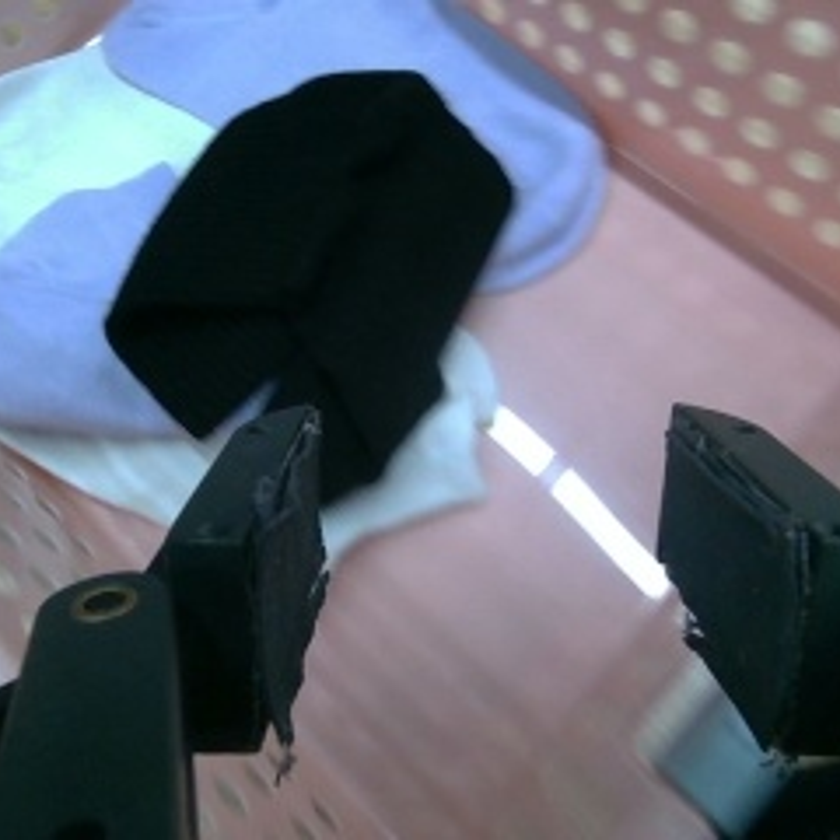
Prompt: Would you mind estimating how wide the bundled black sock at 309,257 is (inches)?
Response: 3.5 in

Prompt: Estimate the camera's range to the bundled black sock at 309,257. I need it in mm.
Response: 203 mm

